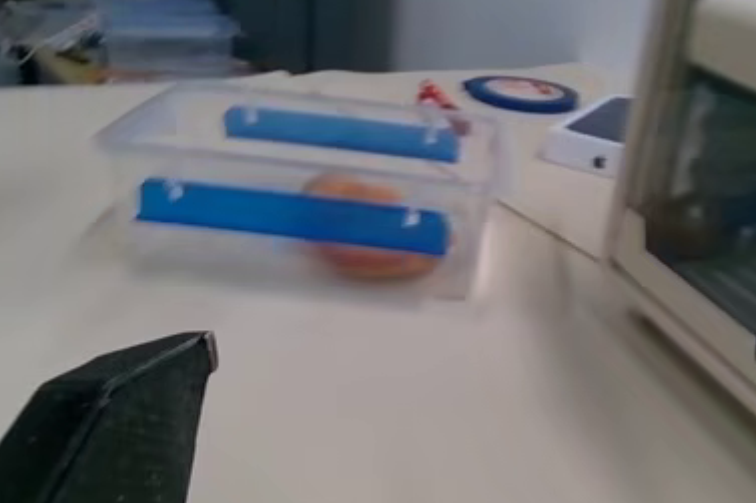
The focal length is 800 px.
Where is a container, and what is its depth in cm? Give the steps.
Location: (301, 199)
Endpoints: (115, 167), (485, 212)
Apparent size = sqrt((485 - 115)^2 + (212 - 167)^2) = 373 px
Actual size: about 17.6 cm
Depth = focal length * actual size / apparent size = 800 * 17.6 / 373 = 37.7 cm
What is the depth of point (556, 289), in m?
0.428
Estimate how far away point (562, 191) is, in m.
0.566
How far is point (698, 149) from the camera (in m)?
0.370
